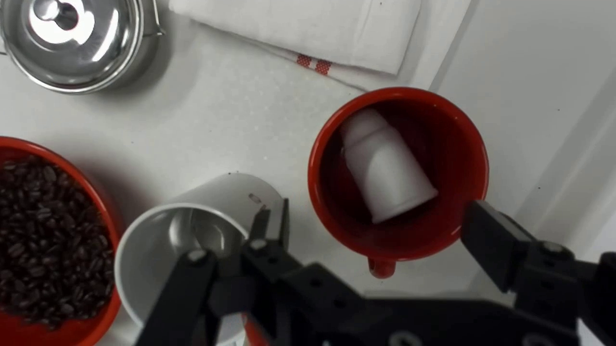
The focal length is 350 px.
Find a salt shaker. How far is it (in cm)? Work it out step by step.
Position in the image: (387, 168)
Opposite edges: (352, 176), (408, 148)
Size in pixels = √((408 - 352)² + (176 - 148)²) = 63 px
Physical size ≈ 3.9 cm
Depth = focal length · physical size / size in pixels = 350 · 3.9 / 63 = 21.7 cm
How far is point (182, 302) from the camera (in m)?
0.091
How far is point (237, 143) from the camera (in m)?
0.269
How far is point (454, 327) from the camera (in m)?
0.087
